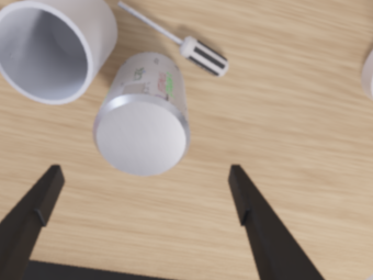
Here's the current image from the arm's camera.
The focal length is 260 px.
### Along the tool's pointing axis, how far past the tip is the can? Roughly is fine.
4 cm.

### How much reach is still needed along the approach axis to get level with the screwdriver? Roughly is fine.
13 cm.

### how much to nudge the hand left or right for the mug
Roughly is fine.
9 cm to the left.

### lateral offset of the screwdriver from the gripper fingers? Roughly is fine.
4 cm to the right.

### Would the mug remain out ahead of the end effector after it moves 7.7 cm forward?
Yes.

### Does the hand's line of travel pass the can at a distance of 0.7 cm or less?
No.

